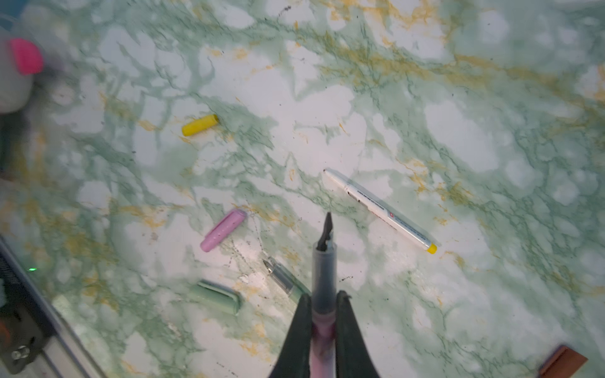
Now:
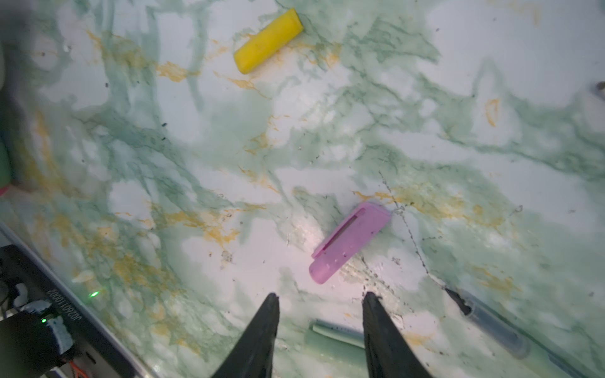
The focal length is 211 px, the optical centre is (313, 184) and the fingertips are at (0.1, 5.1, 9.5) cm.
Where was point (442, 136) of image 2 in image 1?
[272, 181]
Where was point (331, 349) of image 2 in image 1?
[208, 299]
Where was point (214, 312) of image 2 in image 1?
[136, 275]
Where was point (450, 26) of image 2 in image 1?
[278, 136]
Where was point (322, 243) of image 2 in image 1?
[211, 230]
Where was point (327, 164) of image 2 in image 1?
[221, 187]
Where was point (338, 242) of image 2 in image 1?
[218, 229]
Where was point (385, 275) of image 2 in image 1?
[242, 250]
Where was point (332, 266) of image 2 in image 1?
[212, 242]
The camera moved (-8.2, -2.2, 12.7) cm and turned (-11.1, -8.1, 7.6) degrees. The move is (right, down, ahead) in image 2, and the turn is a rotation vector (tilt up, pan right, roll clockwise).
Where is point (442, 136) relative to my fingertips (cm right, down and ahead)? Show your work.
In image 1: (272, 181)
Lens distortion: small
With the camera's turn undone = (272, 181) rotated by (11.1, 8.1, -7.6) degrees = (299, 143)
Shift in x = 299 - 442 = -143 px
Pixels from centre = 299 - 313 = -14 px
Depth = (focal length × move right - pixels from centre × move ahead) / shift = (211 × (-8.2) - (-14) × 12.7) / (-143) = (-1730.2 - (-177.8)) / (-143) = -1552.4 / (-143) = 10.9 cm
Right of the camera ≈ 6.7 cm
Down from the camera ≈ -2.3 cm
Offset = (right, down, depth) - fingertips = (6.7, -2.3, 10.9) - (0.1, 5.1, 9.5) = (6.6, -7.4, 1.4) cm
Is that point where the fingertips would close? no
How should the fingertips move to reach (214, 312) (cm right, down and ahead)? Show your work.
In image 1: (136, 275)
Lens distortion: small
With the camera's turn undone = (136, 275) rotated by (11.1, 8.1, -7.6) degrees = (199, 241)
Shift in y = 241 - 312 = -71 px
Pixels from centre = 241 - 184 = 57 px
Depth = (focal length × move down - pixels from centre × move ahead) / shift = (211 × (-2.2) - 57 × 12.7) / (-71) = (-464.2 - 723.9) / (-71) = -1188.1 / (-71) = 16.7 cm
Right of the camera ≈ -8.0 cm
Down from the camera ≈ 9.4 cm
Offset = (right, down, depth) - fingertips = (-8.0, 9.4, 16.7) - (0.1, 5.1, 9.5) = (-8.1, 4.3, 7.2) cm
Is that point where the fingertips would close? no
